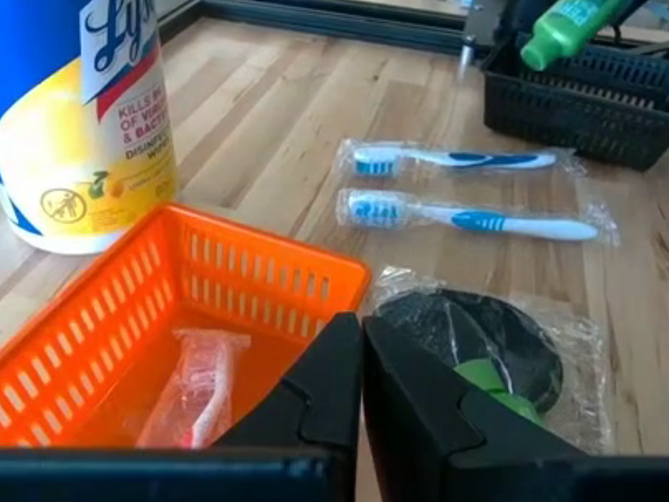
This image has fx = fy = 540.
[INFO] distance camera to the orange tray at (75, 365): 22.2 centimeters
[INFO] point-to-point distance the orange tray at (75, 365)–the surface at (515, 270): 24.6 centimeters
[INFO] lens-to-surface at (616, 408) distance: 25.9 centimeters
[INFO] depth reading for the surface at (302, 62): 54.5 centimeters
